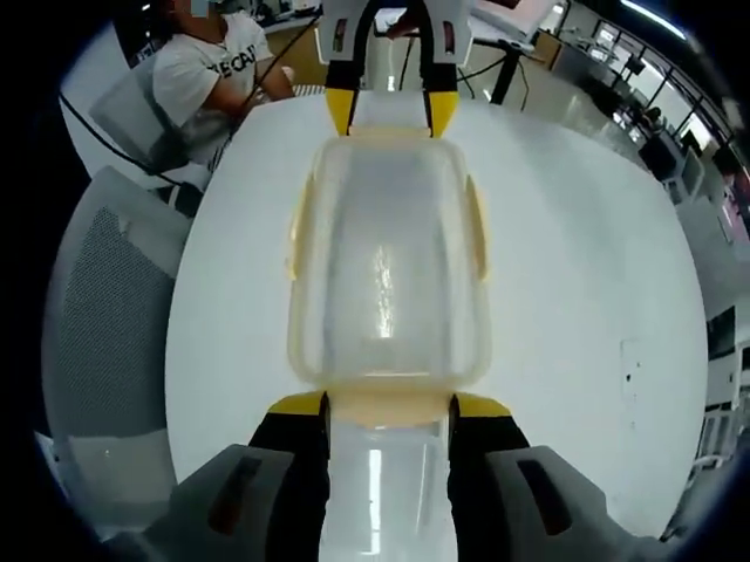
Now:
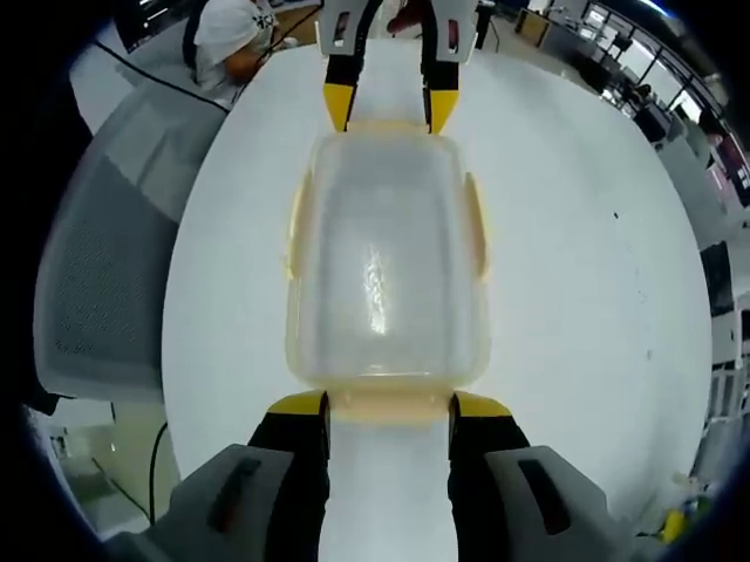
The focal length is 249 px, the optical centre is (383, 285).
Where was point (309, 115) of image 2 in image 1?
[282, 271]
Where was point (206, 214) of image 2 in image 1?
[189, 397]
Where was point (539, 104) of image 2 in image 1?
[579, 214]
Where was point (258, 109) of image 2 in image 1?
[222, 234]
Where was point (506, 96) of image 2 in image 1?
[543, 211]
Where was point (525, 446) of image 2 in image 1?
on the gripper
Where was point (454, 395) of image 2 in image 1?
on the gripper
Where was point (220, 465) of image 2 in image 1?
on the gripper
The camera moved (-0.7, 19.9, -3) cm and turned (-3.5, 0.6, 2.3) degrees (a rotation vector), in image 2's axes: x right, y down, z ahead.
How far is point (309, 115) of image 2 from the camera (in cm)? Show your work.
In image 1: (282, 271)
Lens distortion: too large to triangulate
Depth ≈ 26.0 cm
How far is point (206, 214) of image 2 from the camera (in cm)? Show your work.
In image 1: (189, 397)
Lens distortion: too large to triangulate
Depth ≈ 22.2 cm
